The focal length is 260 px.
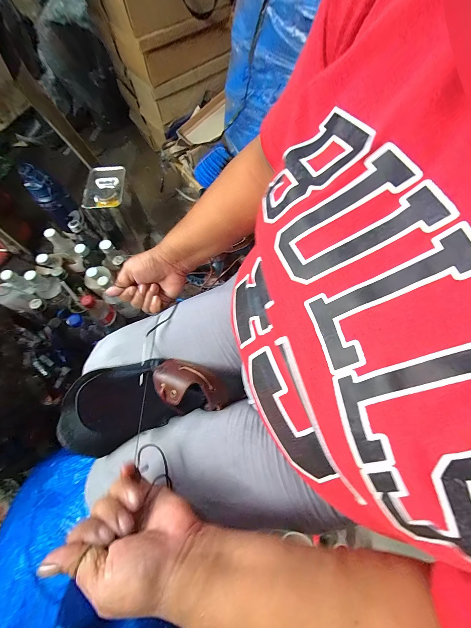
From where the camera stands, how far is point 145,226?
975 millimetres

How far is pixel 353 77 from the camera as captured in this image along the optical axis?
0.454 ft

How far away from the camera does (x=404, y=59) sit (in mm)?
121

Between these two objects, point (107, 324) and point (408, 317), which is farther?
point (107, 324)

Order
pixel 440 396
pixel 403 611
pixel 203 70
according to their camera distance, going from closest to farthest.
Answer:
pixel 440 396 < pixel 403 611 < pixel 203 70

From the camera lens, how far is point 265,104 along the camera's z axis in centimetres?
57.6

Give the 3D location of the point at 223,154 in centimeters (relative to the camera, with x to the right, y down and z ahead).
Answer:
(-3.5, -45.2, 72.6)

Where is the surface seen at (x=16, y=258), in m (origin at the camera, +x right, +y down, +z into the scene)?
(-0.786, -0.198, 0.922)

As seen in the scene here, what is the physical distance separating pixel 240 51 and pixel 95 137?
2.725ft

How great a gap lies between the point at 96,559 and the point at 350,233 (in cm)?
29.6

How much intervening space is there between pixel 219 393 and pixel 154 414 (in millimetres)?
93

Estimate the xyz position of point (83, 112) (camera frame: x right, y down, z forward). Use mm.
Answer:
(-691, -914, 1167)

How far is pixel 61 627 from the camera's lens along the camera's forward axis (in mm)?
345

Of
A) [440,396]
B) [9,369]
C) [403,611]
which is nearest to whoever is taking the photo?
[440,396]

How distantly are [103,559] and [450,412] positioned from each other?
25.9 cm

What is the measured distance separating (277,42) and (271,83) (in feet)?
0.208

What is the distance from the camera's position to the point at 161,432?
0.322 meters

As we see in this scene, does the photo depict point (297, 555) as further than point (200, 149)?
No

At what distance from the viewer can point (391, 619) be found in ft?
0.526

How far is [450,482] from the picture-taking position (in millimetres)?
109

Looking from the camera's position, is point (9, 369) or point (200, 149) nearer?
point (9, 369)

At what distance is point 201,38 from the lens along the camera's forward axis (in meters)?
0.750

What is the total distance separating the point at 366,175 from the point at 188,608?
30.2 cm
